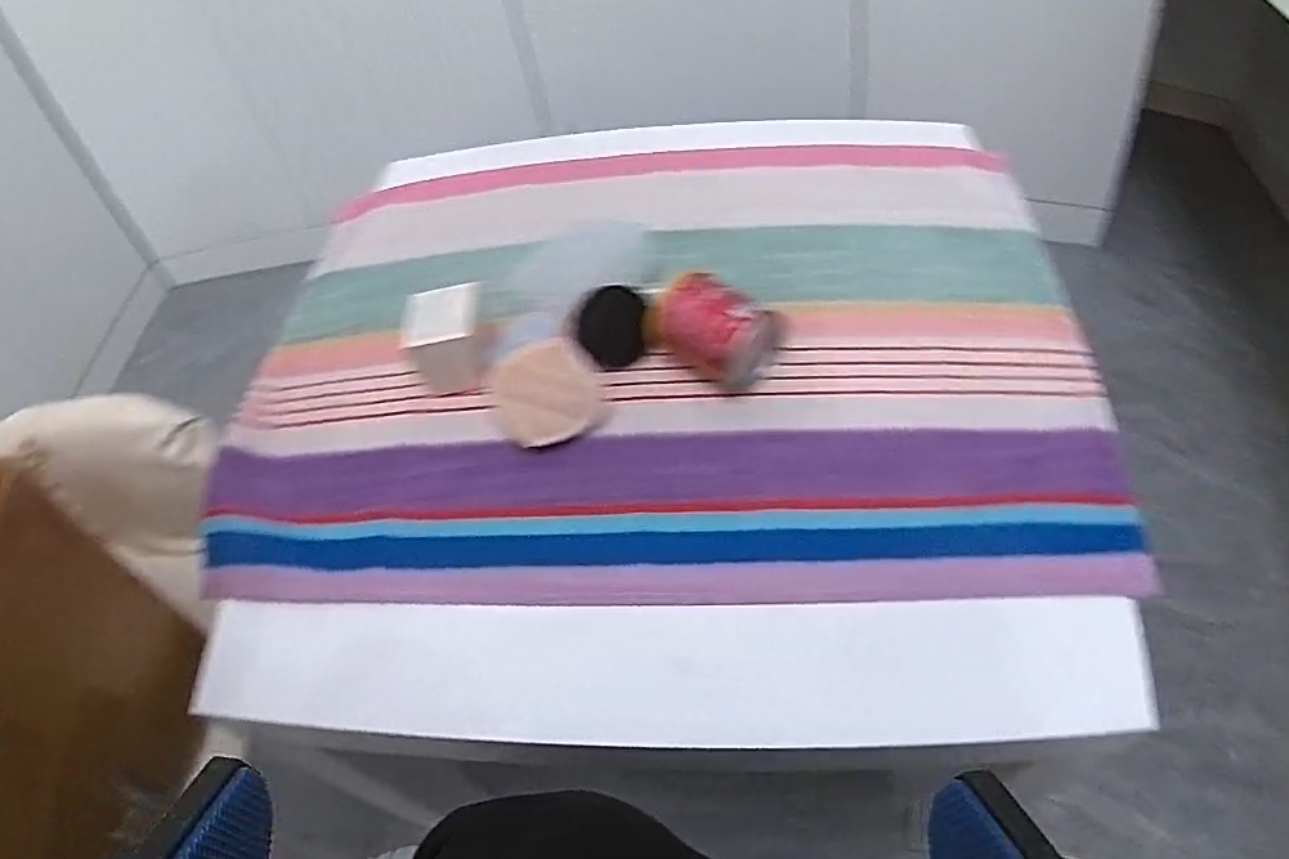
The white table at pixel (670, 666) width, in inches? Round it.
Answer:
3 in
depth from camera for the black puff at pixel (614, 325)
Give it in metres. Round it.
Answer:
0.48 m
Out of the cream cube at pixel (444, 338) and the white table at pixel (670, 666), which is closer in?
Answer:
the white table
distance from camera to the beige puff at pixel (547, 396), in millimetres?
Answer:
467 mm
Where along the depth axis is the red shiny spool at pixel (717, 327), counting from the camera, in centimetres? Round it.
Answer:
44 cm
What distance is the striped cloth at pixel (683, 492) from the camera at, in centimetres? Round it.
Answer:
45 cm
